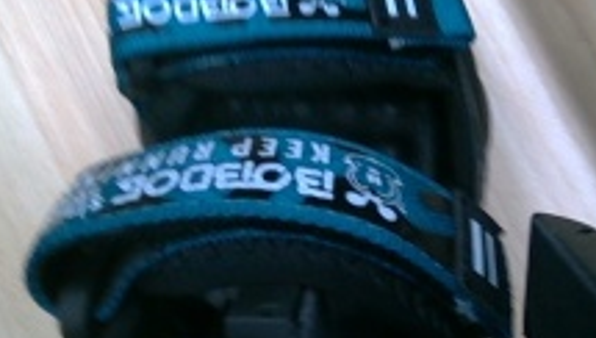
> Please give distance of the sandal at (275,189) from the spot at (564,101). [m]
0.119
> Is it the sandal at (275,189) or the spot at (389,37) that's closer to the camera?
sandal at (275,189)
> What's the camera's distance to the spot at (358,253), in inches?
3.0
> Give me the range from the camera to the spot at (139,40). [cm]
10.9
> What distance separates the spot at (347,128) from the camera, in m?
0.115
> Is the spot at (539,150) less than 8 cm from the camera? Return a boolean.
False
